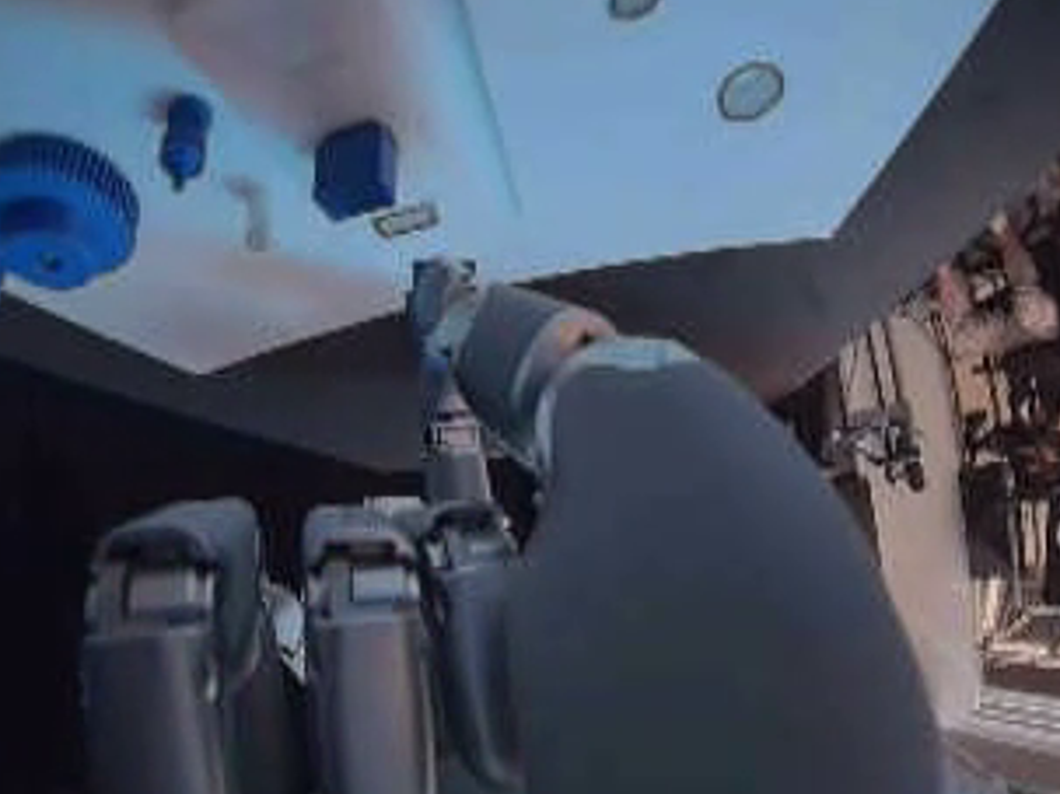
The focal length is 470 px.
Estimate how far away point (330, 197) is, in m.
0.113
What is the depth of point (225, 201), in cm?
13.1
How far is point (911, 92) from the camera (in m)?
0.119
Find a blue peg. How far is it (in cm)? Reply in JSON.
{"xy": [183, 138], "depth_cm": 9.3}
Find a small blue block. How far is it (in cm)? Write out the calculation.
Location: (355, 162)
Edges: (355, 124), (355, 218)
Size in the image = 218 - 124 = 94 px
True size: about 2.4 cm
Distance = focal length * true size / size in the image = 470 * 2.4 / 94 = 12.0 cm
